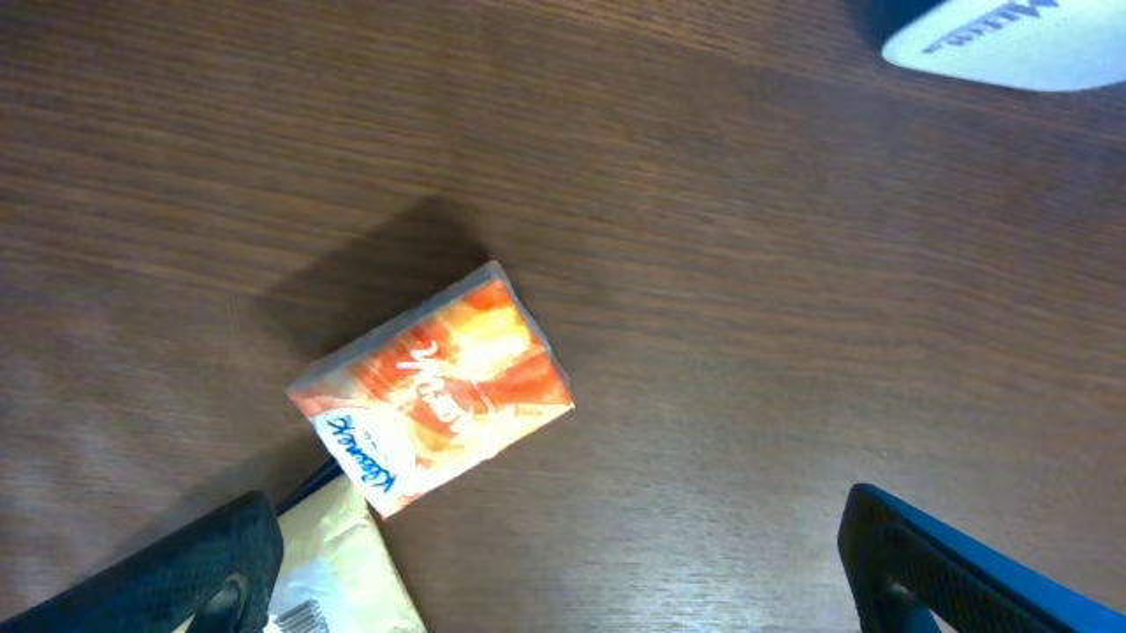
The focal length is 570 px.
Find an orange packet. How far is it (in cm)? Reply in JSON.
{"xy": [433, 387], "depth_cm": 17.3}
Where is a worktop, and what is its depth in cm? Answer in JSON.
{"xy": [794, 264], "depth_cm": 21.3}
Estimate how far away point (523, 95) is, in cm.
18.8
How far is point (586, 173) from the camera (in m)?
0.196
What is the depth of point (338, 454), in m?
0.173
